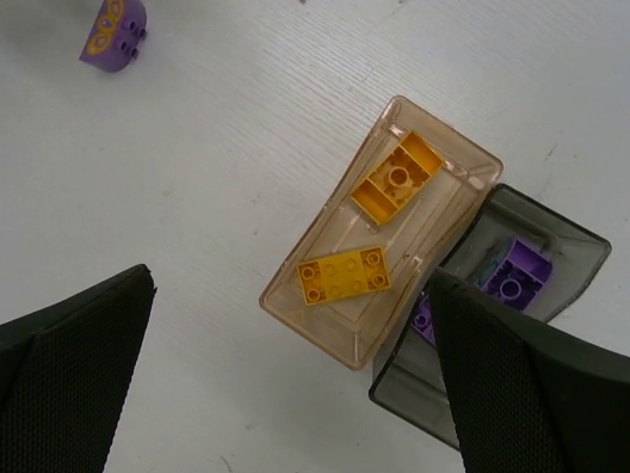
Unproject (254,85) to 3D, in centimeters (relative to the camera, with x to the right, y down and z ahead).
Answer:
(-4.6, -11.6, 35.5)

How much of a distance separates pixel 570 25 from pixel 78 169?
391 mm

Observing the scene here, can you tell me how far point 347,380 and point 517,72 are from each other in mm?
264

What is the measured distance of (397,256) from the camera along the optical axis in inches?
14.02

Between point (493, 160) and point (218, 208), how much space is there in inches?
8.00

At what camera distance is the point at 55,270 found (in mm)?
384

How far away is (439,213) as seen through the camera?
35.1 centimetres

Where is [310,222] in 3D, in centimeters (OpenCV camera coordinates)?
(-0.3, -1.1, 36.1)

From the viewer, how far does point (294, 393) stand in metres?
0.375

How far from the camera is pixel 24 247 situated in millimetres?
385

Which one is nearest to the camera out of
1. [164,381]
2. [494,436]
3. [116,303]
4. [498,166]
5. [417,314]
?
[494,436]

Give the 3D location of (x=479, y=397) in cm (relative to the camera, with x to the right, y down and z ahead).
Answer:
(3.7, 3.7, 10.8)

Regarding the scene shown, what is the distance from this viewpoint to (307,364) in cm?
37.1

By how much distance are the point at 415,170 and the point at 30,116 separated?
31.2 centimetres

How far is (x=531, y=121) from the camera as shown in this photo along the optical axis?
34.0cm

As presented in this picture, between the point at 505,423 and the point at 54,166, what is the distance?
390mm

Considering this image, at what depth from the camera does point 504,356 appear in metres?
0.094

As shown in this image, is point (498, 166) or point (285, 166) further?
point (285, 166)

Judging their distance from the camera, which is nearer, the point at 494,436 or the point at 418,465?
the point at 494,436

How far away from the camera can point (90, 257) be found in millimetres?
380

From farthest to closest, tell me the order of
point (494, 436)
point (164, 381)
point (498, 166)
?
1. point (164, 381)
2. point (498, 166)
3. point (494, 436)

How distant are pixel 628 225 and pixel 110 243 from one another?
397 mm

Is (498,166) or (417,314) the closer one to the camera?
(498,166)
